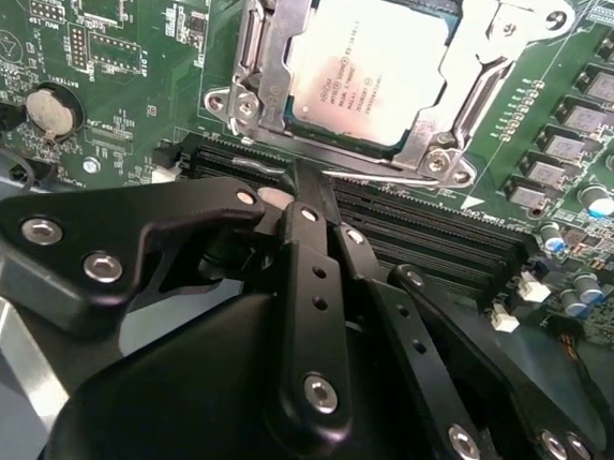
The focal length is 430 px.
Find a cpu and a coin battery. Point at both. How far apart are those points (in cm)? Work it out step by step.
Cpu: at (363, 65), depth ≈ 13.3 cm
Coin battery: at (54, 113), depth ≈ 16.9 cm
Gap in the image plane ≈ 11.7 cm
Depth gap = 16.9 - 13.3 = 3.6 cm
Distance = sqrt(gap in the image plane^2 + depth gap^2) = sqrt(11.7^2 + 3.6^2) = 12.2 cm
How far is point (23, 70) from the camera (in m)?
0.168
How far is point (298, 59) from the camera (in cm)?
13.7
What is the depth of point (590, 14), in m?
0.119
